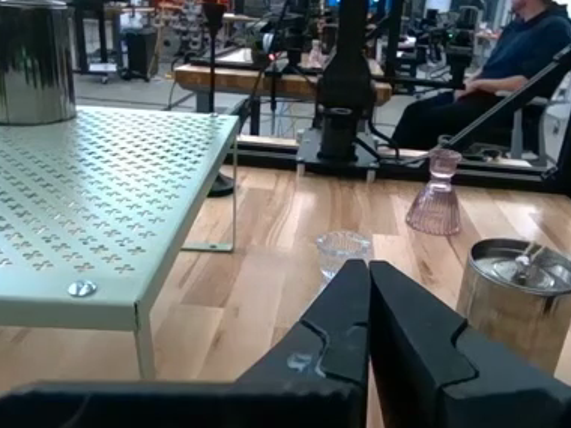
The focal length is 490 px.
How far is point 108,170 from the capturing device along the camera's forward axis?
1.010 feet

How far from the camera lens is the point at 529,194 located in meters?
0.837

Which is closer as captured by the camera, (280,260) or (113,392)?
(113,392)

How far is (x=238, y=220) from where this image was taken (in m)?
0.621

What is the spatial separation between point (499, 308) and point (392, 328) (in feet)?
0.861

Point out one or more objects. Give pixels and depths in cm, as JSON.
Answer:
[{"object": "tagged silver cup", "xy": [522, 295], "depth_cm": 29.3}]

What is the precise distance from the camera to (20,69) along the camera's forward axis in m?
0.379

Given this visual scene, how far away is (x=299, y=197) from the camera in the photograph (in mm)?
699

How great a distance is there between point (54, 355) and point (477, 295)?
0.981 feet

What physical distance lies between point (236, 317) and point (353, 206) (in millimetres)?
322

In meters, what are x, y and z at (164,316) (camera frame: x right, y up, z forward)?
(-0.098, -0.084, 0.411)

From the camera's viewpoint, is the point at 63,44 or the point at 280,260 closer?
the point at 63,44

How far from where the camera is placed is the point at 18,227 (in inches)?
9.21

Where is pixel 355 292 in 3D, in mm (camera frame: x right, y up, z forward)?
(13, -14, 87)

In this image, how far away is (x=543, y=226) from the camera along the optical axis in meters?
0.701

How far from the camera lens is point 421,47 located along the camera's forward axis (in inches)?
115.04

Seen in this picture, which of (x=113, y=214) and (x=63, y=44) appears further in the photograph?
(x=63, y=44)

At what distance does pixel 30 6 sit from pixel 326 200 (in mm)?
431
